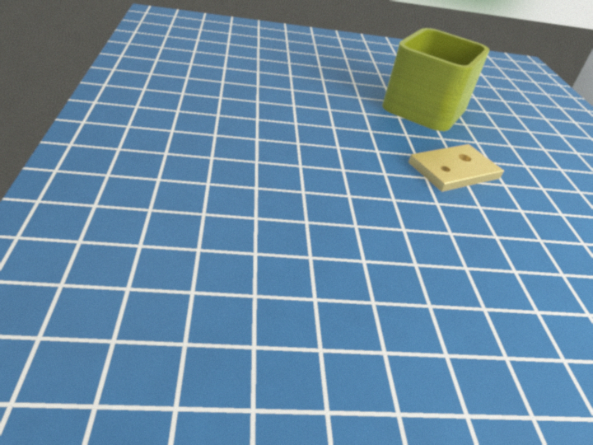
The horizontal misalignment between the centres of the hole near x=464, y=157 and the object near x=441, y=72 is 6.8 inches.
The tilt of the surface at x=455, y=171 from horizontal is 0°.
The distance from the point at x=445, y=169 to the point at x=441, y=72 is 6.1 inches.
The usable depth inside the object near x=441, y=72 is 3.7 inches.
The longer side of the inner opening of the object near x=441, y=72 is 4.8 inches.
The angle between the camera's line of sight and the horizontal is 39°.
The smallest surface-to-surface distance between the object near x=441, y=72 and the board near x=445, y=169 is 2.3 inches.
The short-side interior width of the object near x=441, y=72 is 3.9 inches.
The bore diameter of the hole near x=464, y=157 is 0.7 inches.
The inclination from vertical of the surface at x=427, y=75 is 0°.
